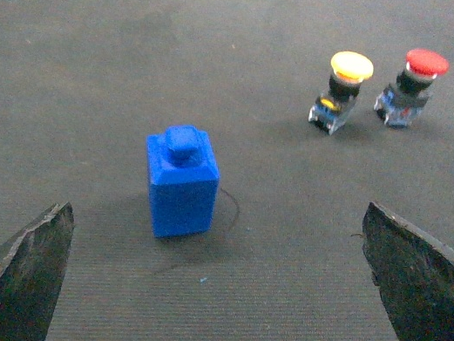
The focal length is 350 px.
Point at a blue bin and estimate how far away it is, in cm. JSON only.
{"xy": [184, 174], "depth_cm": 23.1}
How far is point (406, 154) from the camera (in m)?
0.361
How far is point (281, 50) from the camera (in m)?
0.509
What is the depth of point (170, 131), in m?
0.234
